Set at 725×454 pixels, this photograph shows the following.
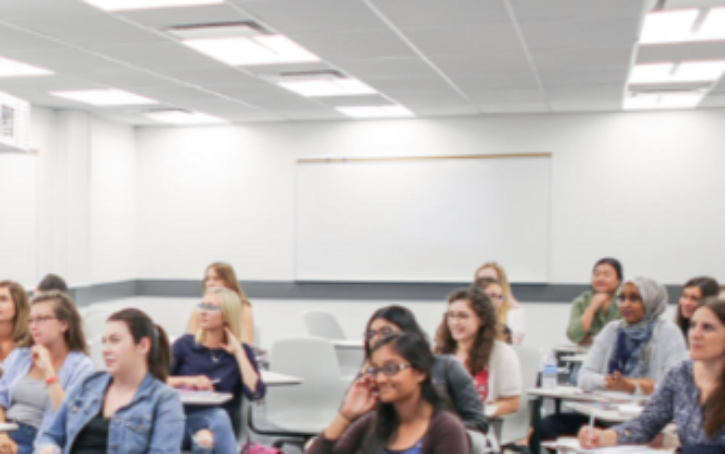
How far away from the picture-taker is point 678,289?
9.87m

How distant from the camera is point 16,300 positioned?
5.03 metres

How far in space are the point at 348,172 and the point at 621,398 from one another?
6.01m

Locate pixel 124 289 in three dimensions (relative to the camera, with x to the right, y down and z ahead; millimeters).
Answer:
(-2729, 718, 10736)

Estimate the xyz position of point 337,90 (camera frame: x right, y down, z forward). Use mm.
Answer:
(-226, -1179, 8388)

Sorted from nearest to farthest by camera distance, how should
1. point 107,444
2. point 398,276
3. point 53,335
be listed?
point 107,444 → point 53,335 → point 398,276

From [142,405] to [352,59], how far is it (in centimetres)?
392

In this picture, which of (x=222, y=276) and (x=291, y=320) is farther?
(x=291, y=320)

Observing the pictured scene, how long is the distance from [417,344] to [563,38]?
3.51m

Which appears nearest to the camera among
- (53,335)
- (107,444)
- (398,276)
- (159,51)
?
(107,444)

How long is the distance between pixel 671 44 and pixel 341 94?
301 cm

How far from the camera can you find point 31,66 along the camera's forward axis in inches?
273

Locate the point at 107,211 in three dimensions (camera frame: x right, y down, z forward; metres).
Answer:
(-2.79, -0.17, 10.27)

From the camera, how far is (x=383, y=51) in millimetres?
6568

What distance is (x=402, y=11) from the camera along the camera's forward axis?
5.40m

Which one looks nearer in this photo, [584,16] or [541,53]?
[584,16]

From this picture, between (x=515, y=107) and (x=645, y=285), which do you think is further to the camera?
(x=515, y=107)

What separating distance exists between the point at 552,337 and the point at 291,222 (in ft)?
10.0

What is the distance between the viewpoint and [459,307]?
4.86 metres

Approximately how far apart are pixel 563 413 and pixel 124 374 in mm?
3004

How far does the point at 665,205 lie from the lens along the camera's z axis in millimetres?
9957

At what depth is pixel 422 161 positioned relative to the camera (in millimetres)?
10401

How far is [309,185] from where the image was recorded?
10646mm
